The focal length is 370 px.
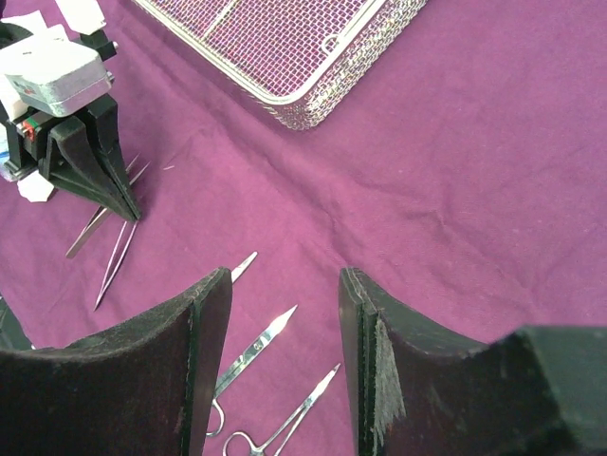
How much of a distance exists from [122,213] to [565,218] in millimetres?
366

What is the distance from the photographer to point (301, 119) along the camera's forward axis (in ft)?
0.992

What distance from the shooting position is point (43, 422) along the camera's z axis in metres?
0.043

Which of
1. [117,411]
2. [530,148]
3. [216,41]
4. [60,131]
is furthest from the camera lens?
[216,41]

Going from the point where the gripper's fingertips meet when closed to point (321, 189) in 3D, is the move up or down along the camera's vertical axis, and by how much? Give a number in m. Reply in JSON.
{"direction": "up", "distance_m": 0.052}

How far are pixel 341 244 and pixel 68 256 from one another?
0.943ft

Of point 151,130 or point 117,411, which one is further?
point 151,130

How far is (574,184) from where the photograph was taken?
10.51 inches

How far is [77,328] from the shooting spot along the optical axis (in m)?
0.369

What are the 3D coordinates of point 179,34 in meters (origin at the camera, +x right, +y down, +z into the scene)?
(-0.105, -0.166, 0.312)

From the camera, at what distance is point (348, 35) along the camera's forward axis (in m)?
0.263

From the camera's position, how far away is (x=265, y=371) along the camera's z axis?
307 mm

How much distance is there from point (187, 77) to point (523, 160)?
32.2 cm

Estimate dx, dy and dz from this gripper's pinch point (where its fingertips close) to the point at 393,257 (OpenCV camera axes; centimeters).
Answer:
(7.8, 0.4, 14.3)

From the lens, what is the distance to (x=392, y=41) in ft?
1.046

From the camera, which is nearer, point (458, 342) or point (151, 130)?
point (458, 342)

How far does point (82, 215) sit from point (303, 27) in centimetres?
29.6

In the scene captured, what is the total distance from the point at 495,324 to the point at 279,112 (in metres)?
0.225

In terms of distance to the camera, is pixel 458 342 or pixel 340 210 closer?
pixel 458 342

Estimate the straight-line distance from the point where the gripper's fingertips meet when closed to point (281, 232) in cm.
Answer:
17.7

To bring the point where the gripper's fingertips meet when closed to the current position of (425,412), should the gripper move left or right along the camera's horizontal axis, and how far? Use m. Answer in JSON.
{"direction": "right", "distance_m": 0.027}

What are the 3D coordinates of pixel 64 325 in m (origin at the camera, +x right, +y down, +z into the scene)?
(-0.242, 0.095, 0.374)

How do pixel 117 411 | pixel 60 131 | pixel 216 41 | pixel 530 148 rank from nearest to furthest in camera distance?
pixel 117 411
pixel 60 131
pixel 530 148
pixel 216 41

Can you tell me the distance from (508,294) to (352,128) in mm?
179

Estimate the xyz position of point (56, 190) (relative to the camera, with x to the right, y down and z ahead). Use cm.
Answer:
(-27.4, -4.5, 40.9)

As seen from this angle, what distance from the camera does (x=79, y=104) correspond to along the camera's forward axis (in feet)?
0.729

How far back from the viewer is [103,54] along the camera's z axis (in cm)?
23.1
